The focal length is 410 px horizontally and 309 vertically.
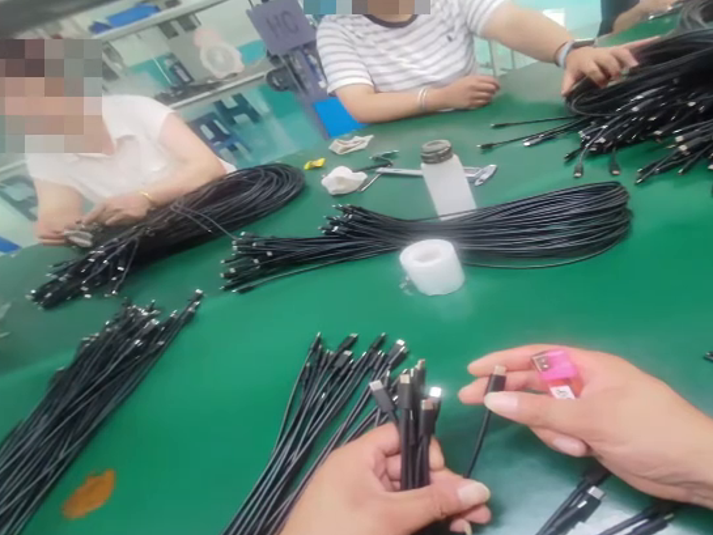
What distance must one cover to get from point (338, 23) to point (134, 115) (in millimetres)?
558

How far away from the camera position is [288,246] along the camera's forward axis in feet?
2.125

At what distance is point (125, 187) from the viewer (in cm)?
115.9

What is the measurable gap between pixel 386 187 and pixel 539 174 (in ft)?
0.890

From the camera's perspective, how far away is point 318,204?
33.95 inches

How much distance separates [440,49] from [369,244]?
83.9cm

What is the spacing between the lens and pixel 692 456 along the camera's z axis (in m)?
0.168

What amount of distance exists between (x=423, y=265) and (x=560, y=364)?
232 mm

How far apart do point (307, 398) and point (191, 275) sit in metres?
0.496

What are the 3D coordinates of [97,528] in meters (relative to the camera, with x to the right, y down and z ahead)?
(-0.234, 0.315, 0.382)

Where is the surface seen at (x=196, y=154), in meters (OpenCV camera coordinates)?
(-0.382, -0.362, 1.109)

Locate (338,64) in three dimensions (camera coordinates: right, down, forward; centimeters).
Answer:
(-3.5, -65.3, 108.7)

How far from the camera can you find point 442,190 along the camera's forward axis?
0.554m

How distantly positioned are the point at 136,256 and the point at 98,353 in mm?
334

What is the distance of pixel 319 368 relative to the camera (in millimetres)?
421

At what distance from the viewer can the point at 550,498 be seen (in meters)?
0.251

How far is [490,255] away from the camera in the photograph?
0.464 meters

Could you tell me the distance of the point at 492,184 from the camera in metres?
0.697
